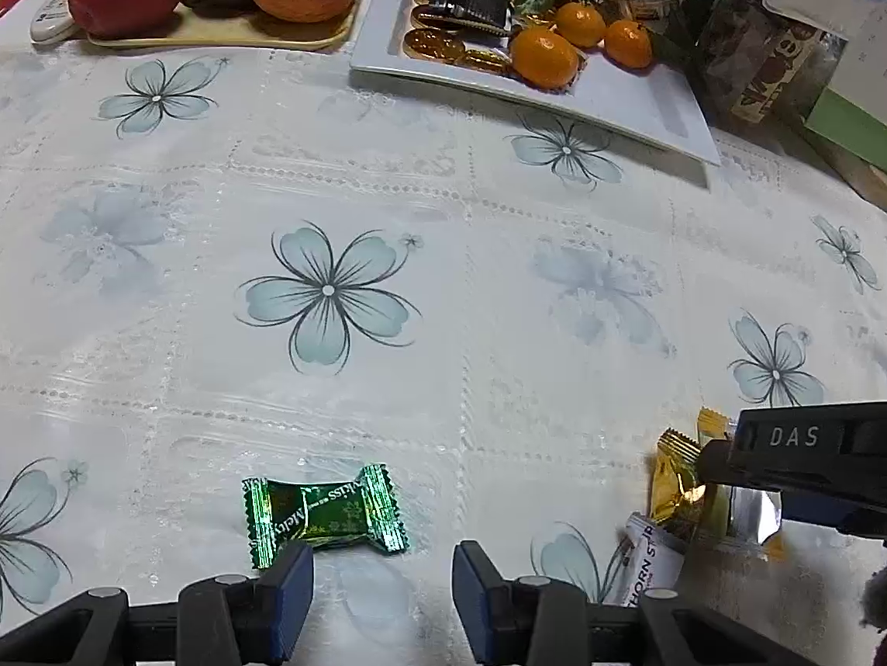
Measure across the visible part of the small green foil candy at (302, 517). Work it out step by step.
Real size ≈ 5.7 cm
Edges: (248, 524), (397, 506)
Apparent size = √((397 - 248)² + (524 - 506)²) = 150 px
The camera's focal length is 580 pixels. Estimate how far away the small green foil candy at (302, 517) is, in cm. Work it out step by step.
Distance from the camera = focal length · real size / apparent size = 580 · 5.7 / 150 = 22.0 cm
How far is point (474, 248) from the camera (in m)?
0.28
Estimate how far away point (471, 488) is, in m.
0.23
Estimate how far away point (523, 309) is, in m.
0.27
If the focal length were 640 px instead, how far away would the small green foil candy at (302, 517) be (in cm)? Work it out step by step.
Distance from the camera = focal length · real size / apparent size = 640 · 5.7 / 150 = 24.3 cm
